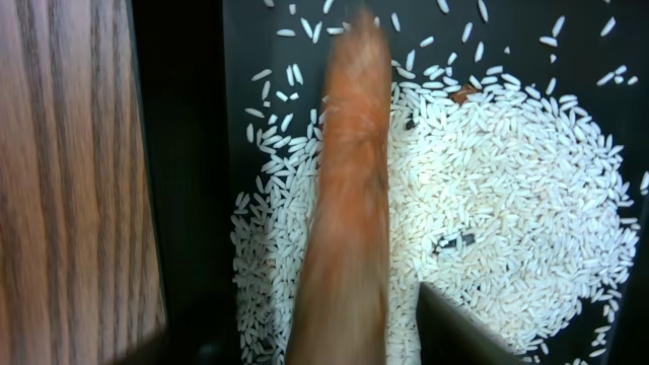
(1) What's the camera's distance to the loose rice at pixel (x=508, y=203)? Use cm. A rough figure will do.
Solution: ~13cm
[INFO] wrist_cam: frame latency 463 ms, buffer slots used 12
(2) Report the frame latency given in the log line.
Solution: The frame latency is 463 ms.
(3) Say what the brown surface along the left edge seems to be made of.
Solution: Wood, or a wood-look material.
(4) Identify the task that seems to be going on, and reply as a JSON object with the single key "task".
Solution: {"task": "sweeping or gathering loose rice with a held tool"}
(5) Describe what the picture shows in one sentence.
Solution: A blurry, long orange-brown object is held over white rice grains scattered on a black surface, with brown wood grain visible on the left.
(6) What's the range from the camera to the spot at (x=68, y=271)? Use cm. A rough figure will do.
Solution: ~13cm
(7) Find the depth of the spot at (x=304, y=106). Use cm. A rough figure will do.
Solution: ~12cm
